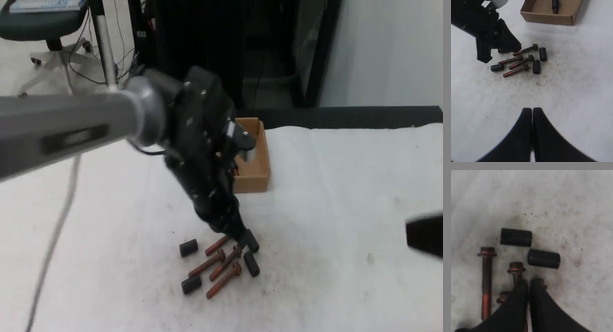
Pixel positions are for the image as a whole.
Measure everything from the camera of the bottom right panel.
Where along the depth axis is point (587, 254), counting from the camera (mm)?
207 millimetres
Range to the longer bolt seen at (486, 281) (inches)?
6.8 inches
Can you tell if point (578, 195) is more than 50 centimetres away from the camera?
No
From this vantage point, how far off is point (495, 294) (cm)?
18.3 centimetres
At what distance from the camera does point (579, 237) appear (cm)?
20.6 centimetres
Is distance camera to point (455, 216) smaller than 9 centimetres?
No
